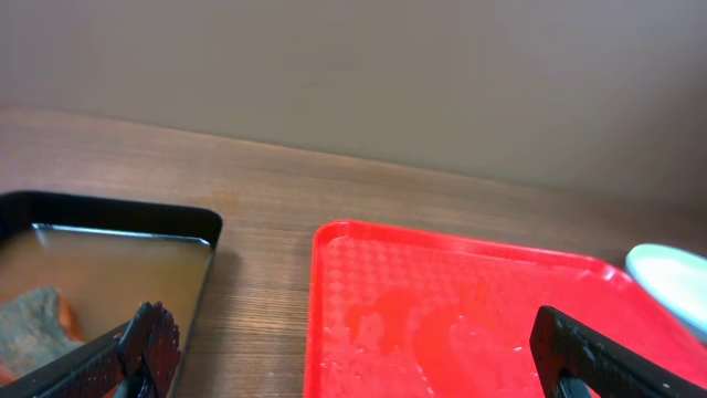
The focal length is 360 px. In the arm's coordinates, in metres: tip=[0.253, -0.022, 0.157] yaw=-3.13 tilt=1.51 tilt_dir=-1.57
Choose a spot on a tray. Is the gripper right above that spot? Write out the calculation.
Tray: pixel (425, 299)
Where the gripper would land: below the picture
Gap right in the picture ≈ 0.112 m
Gap up in the picture ≈ 0.198 m
Picture right, in the arm's axes = (cos(yaw), sin(yaw)) = (cos(-3.13), sin(-3.13)) = (-1.000, -0.012)
Picture up, in the arm's axes = (-sin(yaw), cos(yaw)) = (0.012, -1.000)
Move = gap right × picture right + gap up × picture up = 0.112 × (-1.000, -0.012) + 0.198 × (0.012, -1.000) = (-0.110, -0.199) m
Goal = tip + move = (0.253, -0.022) + (-0.110, -0.199) = (0.143, -0.221) m
Distance to move = √((-0.110)² + (-0.199)²) = 0.227 m
Lined up (within 0.02 m)? 0.227 ≥ 0.02, so no
